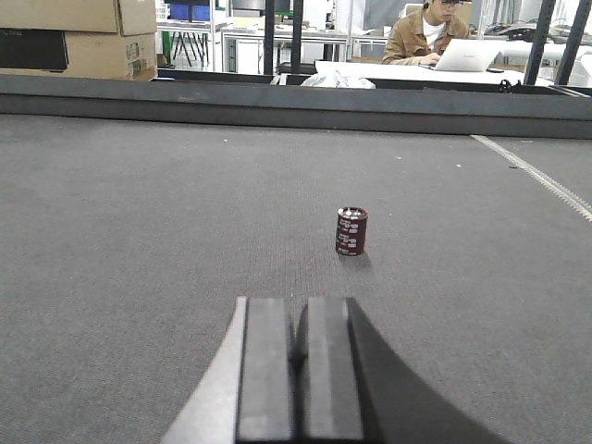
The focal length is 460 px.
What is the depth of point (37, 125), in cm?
85.1
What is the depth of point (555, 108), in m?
0.90
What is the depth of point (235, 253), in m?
0.45
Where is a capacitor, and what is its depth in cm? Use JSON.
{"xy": [351, 232], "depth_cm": 44.9}
